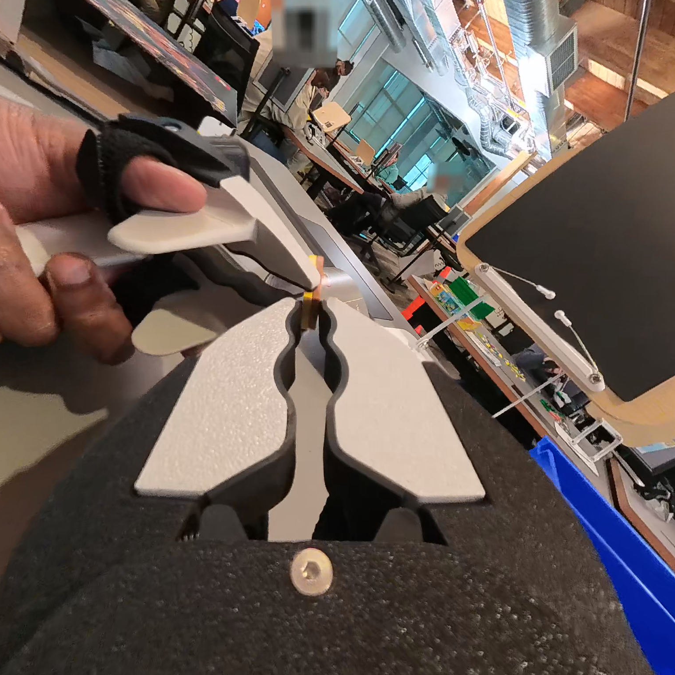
pixel (41,318) z distance from camera	0.13m
pixel (365,209) to pixel (505,376) dist	3.00m
pixel (505,376) range from camera	1.68m
distance between pixel (34,370) and pixel (198,361)	0.13m
pixel (560,113) depth estimate	4.67m
pixel (322,138) vs pixel (198,361) depth delta	3.04m
lens-to-pixel (365,209) distance	4.13m
